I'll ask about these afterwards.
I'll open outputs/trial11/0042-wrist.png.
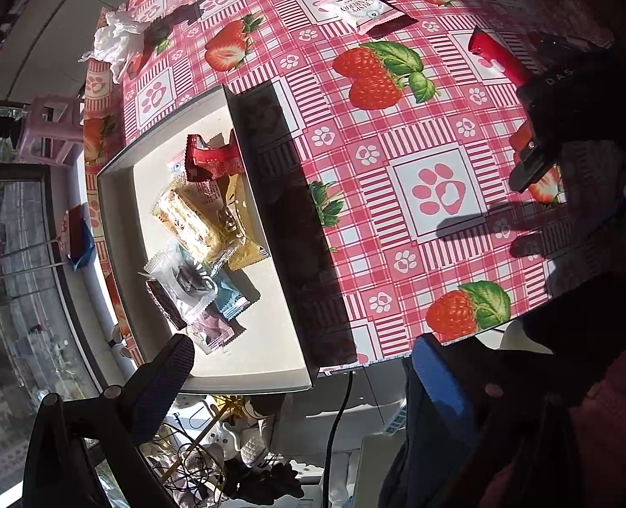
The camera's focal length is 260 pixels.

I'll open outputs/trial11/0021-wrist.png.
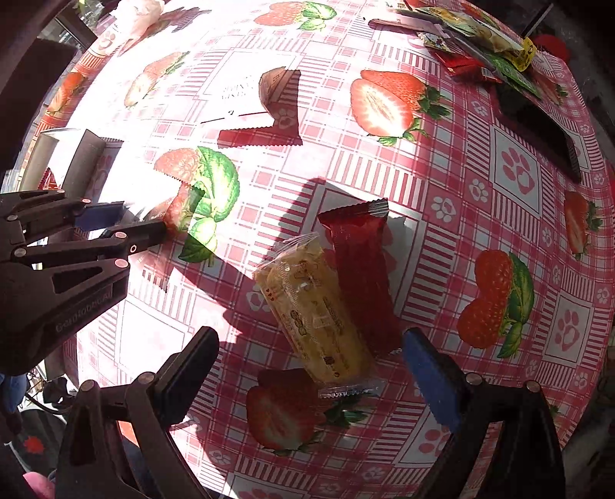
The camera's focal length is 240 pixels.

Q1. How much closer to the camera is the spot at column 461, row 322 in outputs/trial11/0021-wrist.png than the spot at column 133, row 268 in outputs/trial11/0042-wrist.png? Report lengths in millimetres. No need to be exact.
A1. 111

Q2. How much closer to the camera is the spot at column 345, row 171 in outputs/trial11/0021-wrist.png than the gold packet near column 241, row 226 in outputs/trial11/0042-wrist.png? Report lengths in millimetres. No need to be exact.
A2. 50

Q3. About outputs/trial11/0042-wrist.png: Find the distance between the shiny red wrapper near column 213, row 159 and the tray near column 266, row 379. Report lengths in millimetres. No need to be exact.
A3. 214

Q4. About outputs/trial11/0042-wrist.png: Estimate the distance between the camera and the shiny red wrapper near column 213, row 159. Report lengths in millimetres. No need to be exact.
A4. 196

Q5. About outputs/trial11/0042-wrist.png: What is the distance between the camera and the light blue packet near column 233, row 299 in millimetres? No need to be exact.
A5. 238

